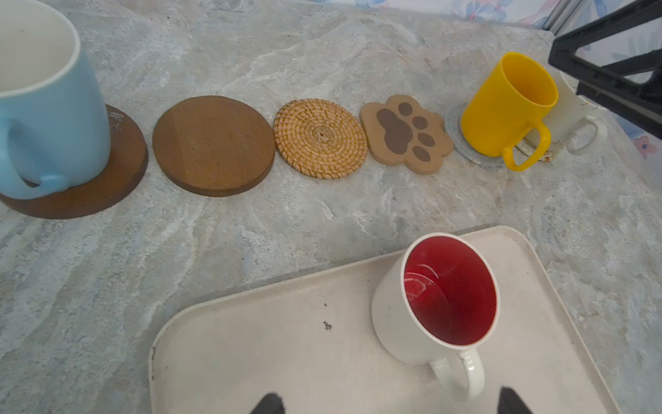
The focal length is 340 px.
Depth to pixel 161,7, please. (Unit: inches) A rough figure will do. 18 inches
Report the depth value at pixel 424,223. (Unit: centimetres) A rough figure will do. 38 centimetres
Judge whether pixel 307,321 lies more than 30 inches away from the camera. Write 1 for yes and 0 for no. 0
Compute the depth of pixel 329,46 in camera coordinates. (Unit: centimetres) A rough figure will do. 49 centimetres
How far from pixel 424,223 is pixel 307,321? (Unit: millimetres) 163 millimetres
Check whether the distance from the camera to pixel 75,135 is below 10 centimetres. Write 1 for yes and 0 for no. 0
